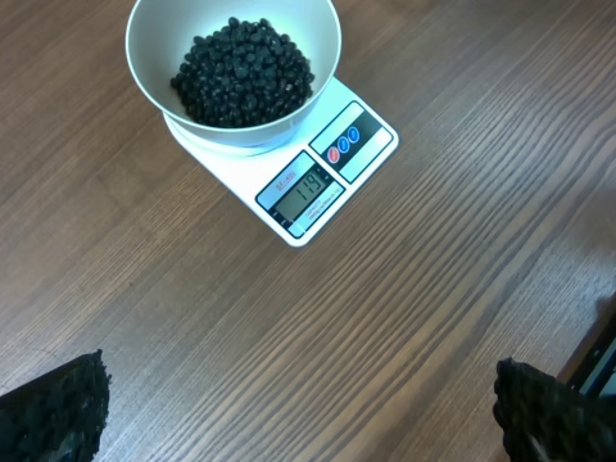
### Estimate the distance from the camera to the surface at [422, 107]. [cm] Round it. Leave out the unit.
43

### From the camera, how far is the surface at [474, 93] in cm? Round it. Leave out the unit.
44

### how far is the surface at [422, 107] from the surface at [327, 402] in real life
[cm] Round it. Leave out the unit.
30

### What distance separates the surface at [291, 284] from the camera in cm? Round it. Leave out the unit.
38

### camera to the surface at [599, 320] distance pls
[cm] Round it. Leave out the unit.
39

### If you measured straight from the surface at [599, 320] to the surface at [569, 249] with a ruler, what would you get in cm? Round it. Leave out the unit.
7

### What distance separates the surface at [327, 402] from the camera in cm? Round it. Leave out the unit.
36

